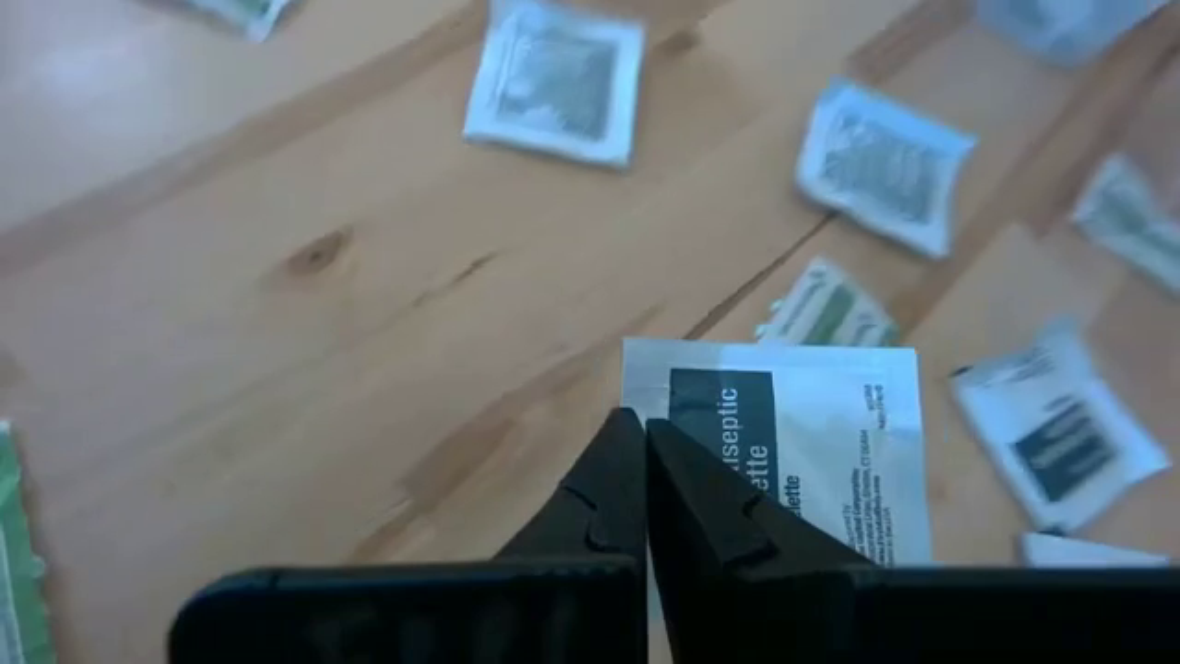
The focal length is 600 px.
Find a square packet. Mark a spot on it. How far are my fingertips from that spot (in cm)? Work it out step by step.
Where the fingertips would meet: pixel (650, 441), depth ≈ 11.0 cm
Square packet: pixel (882, 157), depth ≈ 21.1 cm
Ahead = object depth - fingertip depth = 21.1 - 11.0 = 10.1 cm
Right of the fingertips ≈ 9.2 cm
Down from the fingertips ≈ -8.3 cm
Straight-line distance = sqrt(ahead^2 + right^2 + down^2) = sqrt(10.1^2 + 9.2^2 + (-8.3)^2) = 16.0 cm
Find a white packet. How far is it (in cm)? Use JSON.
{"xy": [1072, 449], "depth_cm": 18.4}
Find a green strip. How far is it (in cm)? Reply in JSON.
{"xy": [837, 307], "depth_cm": 18.5}
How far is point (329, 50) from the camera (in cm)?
18.1
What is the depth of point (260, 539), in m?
0.132
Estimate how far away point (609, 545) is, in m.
0.062
